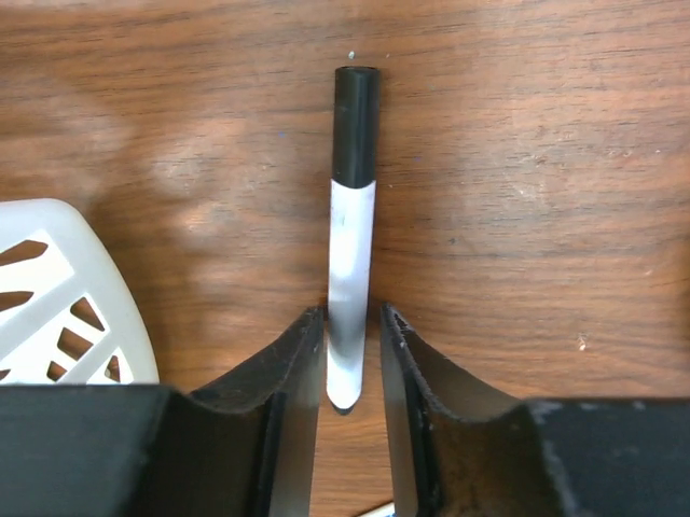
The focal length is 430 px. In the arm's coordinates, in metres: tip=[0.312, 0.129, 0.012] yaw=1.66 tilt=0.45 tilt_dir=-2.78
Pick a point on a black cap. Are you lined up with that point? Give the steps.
Black cap: pixel (356, 123)
Spot straight below the gripper: (349, 316)
Gap right in the image ≈ 0.003 m
Gap up in the image ≈ 0.067 m
Image right, in the arm's axes = (cos(yaw), sin(yaw)) = (cos(1.66), sin(1.66)) = (-0.089, 0.996)
Image up, in the arm's axes = (-sin(yaw), cos(yaw)) = (-0.996, -0.089)
Move = gap right × image right + gap up × image up = 0.003 × (-0.089, 0.996) + 0.067 × (-0.996, -0.089) = (-0.067, -0.003) m
Goal = tip + move = (0.312, 0.129) + (-0.067, -0.003) = (0.245, 0.126) m
Length of the move = √((-0.067)² + (-0.003)²) = 0.067 m
Lined up (within 0.02 m)? 0.067 ≥ 0.02, so no
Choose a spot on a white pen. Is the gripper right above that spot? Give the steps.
White pen: pixel (350, 248)
Spot straight below the gripper: (349, 316)
Gap right in the image ≈ 0.002 m
Gap up in the image ≈ 0.030 m
Image right, in the arm's axes = (cos(yaw), sin(yaw)) = (cos(1.66), sin(1.66)) = (-0.089, 0.996)
Image up, in the arm's axes = (-sin(yaw), cos(yaw)) = (-0.996, -0.089)
Move = gap right × image right + gap up × image up = 0.002 × (-0.089, 0.996) + 0.030 × (-0.996, -0.089) = (-0.030, -0.001) m
Goal = tip + move = (0.312, 0.129) + (-0.030, -0.001) = (0.282, 0.128) m
Length of the move = √((-0.030)² + (-0.001)²) = 0.030 m
Lined up (within 0.02 m)? 0.030 ≥ 0.02, so no
